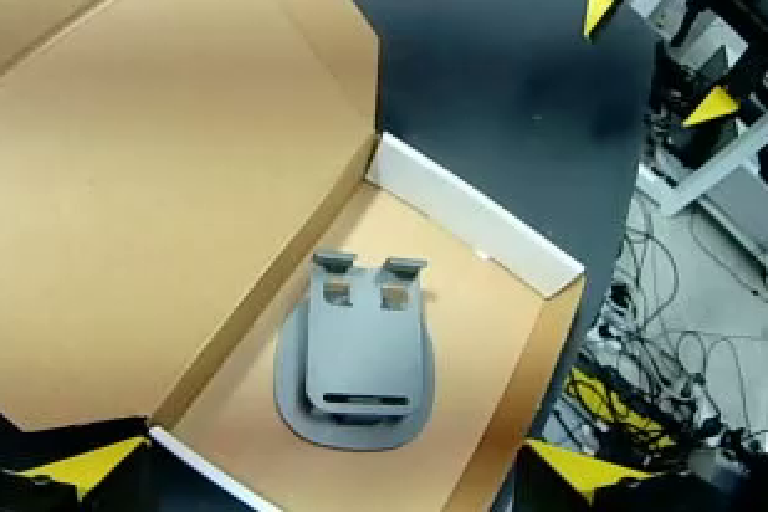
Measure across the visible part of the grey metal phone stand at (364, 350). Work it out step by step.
Actual size ≈ 7.6 cm
Edge pixels: (277, 350), (431, 350)
Size in the image = 431 - 277 = 154 px
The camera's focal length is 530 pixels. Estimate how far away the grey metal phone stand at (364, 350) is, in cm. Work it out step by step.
Distance from the camera = focal length * actual size / size in the image = 530 * 7.6 / 154 = 26.2 cm
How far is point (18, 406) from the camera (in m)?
0.158
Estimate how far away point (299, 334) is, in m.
0.262
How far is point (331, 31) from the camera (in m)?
0.259
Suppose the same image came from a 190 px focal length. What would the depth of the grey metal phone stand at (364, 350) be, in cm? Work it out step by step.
Distance from the camera = focal length * actual size / size in the image = 190 * 7.6 / 154 = 9.4 cm
